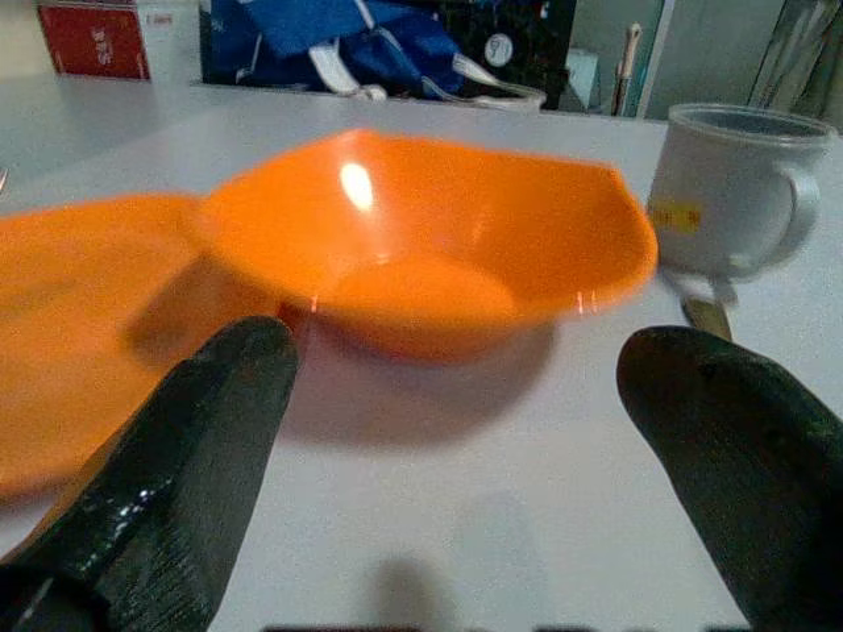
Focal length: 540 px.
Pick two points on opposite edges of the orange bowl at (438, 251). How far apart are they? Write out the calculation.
Real size ≈ 16.2 cm
Opposite edges: (192, 216), (644, 281)
Apparent size = √((644 − 192)² + (281 − 216)²) = 457 px
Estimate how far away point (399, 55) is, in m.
0.786
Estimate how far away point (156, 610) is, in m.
0.058
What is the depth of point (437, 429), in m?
0.187
